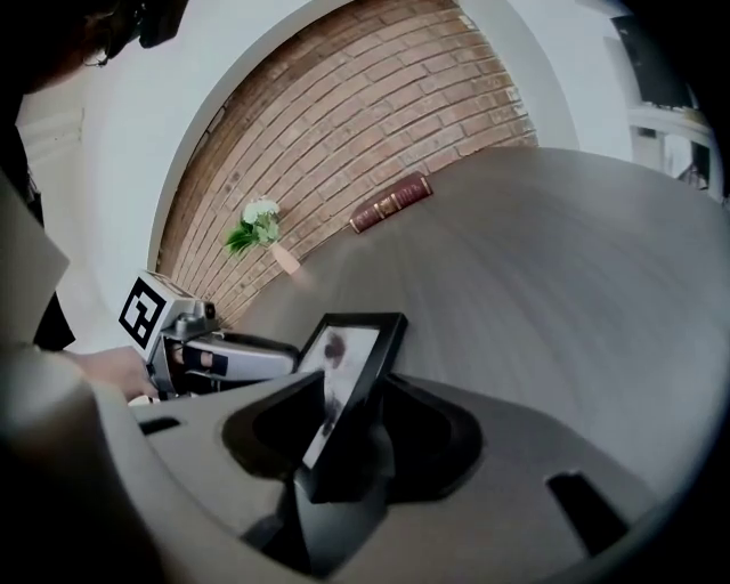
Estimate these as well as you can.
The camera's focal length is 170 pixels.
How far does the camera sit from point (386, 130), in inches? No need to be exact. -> 17
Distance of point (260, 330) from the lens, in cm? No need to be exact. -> 40
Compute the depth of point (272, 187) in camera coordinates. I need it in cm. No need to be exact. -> 57
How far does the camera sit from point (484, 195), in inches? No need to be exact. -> 9
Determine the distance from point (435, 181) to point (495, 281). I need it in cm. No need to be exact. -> 42
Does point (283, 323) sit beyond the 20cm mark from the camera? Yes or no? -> Yes.
